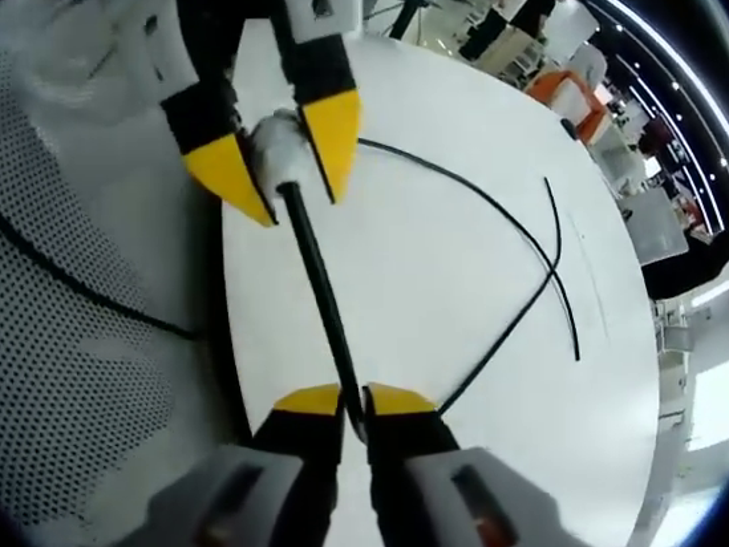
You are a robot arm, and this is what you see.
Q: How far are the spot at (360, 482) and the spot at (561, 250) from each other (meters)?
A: 0.420 m
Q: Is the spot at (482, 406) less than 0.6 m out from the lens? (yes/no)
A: yes
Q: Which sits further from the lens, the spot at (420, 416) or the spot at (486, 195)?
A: the spot at (486, 195)
